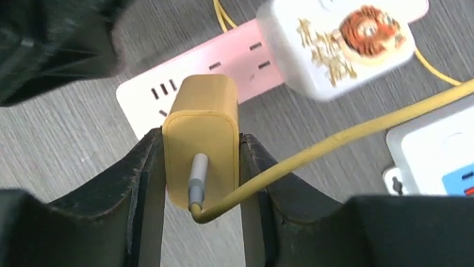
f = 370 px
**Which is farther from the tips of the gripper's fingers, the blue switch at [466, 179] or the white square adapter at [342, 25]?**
the blue switch

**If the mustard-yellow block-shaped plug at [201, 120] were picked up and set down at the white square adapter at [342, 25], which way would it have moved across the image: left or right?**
right

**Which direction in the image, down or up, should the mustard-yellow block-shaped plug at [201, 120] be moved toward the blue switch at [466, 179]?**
down

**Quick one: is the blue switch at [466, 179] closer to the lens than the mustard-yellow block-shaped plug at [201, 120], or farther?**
farther

